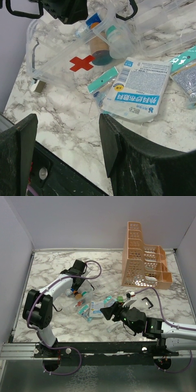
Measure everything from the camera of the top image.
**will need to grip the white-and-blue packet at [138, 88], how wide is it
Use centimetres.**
8.6

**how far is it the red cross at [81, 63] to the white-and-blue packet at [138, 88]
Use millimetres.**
117

